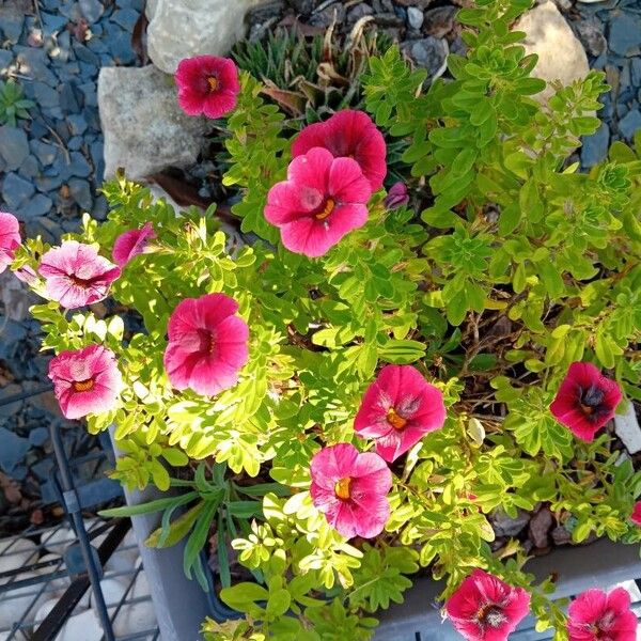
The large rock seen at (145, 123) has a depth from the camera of 48.3cm.
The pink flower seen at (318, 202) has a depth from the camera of 29.7cm.
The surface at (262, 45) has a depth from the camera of 46.6cm.
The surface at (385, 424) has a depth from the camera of 31.3cm.
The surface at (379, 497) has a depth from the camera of 31.4cm.
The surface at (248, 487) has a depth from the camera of 41.9cm.
